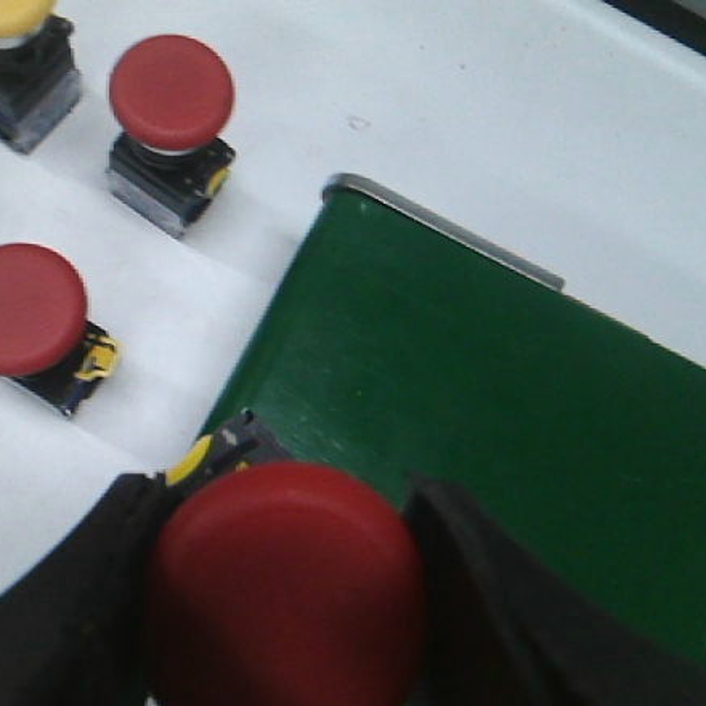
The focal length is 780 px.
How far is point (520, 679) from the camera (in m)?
0.08
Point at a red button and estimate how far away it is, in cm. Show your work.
Pixel: (15, 308)
Edges: (15, 244), (15, 376)
Size in the image = 376 - 244 = 132 px
Real size ≈ 3.6 cm
Depth = focal length * real size / size in the image = 780 * 3.6 / 132 = 21.3 cm
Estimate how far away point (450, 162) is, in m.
0.33
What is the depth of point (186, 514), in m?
0.10
